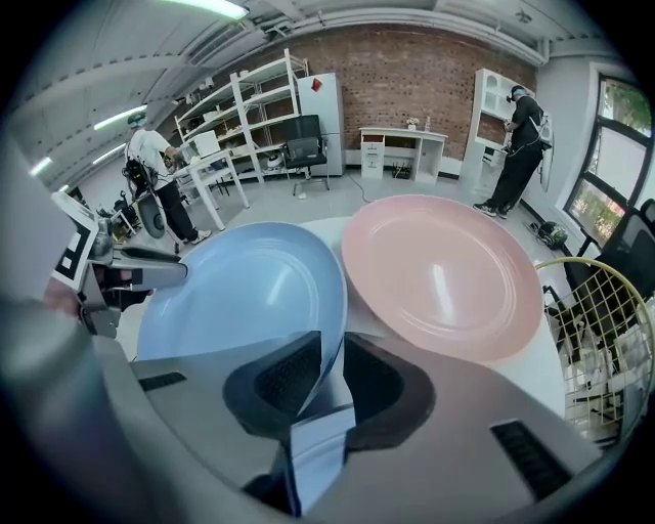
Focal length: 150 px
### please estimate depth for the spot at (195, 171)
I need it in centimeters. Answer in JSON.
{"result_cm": 106.2}

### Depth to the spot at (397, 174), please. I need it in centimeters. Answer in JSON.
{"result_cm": 210.1}

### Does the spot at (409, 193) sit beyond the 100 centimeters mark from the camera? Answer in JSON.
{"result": true}

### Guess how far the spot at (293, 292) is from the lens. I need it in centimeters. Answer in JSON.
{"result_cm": 15.4}

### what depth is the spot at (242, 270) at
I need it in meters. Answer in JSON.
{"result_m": 0.176}

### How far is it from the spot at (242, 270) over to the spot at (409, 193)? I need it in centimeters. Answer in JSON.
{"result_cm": 204.4}

